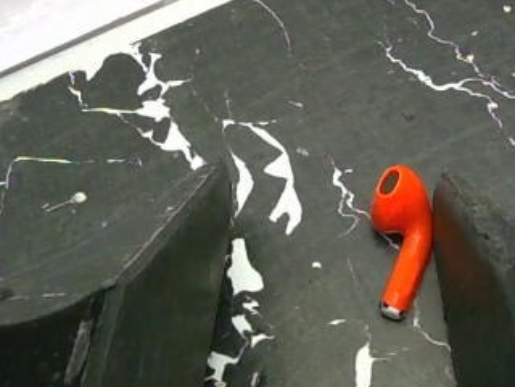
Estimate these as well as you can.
Operator: Relative to where the hand is now, is the earbud located at <399, 197> left or right? Tell me briefly.
Robot: Right, as far as I can tell.
